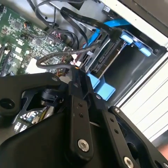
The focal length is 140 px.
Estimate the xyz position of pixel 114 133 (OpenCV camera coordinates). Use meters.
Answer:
(0.018, 0.030, 0.084)

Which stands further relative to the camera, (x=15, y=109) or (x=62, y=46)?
(x=62, y=46)

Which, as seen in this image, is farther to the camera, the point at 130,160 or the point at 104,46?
the point at 104,46

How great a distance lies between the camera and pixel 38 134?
2.64 inches

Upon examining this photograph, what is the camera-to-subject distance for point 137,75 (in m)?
0.217

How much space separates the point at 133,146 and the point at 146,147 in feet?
0.035

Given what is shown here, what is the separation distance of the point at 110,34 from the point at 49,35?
0.203 meters

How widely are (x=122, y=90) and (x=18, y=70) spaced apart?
269 mm

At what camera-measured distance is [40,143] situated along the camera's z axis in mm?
63

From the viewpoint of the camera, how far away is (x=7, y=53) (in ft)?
1.042

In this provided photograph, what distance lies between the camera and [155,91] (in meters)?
0.394

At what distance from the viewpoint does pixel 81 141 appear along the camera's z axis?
0.067 metres

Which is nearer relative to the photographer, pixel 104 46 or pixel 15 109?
pixel 15 109

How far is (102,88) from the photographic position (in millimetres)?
222

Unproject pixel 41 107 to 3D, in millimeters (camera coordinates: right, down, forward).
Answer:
(-33, 18, 104)

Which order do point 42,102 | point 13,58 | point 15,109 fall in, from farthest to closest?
point 13,58, point 42,102, point 15,109

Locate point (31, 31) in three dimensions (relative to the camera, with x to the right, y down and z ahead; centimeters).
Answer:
(-12.1, -12.2, 31.2)

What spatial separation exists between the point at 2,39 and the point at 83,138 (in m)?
0.347

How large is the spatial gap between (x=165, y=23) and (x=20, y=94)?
17.4 cm

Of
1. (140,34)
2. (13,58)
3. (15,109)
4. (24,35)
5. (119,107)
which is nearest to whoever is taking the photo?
(15,109)

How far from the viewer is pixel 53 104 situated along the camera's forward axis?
11.0 centimetres

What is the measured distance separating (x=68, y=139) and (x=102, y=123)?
34mm

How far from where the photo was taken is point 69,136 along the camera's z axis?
0.221ft
